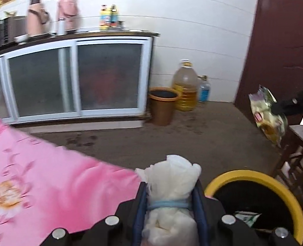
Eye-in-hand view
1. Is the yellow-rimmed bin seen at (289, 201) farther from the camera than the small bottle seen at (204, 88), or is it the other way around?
small bottle
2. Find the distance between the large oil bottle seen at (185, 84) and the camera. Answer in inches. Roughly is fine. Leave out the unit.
66
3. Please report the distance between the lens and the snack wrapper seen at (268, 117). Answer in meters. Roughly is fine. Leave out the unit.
0.20
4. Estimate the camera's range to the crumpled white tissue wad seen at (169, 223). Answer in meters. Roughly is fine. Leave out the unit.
0.08
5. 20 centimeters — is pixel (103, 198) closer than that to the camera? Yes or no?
No
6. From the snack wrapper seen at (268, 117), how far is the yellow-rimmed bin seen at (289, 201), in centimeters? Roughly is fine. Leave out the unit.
30
